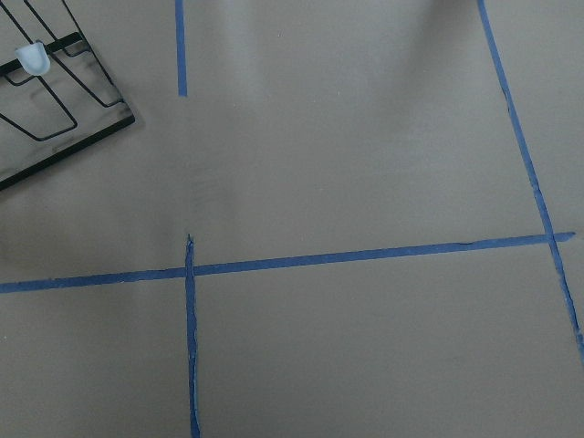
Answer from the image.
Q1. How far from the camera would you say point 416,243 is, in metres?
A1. 0.47

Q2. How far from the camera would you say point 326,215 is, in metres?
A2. 0.47

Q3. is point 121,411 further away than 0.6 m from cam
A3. no

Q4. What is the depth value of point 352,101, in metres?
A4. 0.51

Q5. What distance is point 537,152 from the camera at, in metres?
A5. 0.51

